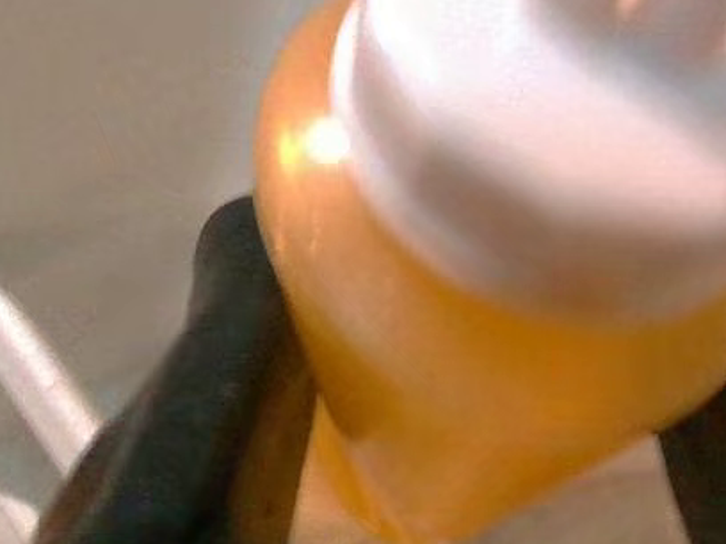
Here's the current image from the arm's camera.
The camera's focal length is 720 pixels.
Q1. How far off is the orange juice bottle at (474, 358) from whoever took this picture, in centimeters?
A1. 5.8 centimetres

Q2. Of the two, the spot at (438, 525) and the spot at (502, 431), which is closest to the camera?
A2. the spot at (502, 431)

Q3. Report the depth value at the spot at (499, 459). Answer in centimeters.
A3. 6.6 centimetres

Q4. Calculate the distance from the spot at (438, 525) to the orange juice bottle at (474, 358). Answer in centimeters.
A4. 3.7 centimetres

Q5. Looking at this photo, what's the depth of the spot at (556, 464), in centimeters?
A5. 6.6 centimetres

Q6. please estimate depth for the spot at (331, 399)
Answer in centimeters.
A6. 7.2 centimetres

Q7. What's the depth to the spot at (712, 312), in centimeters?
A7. 5.9 centimetres

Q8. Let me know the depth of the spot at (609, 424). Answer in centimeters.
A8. 6.0 centimetres

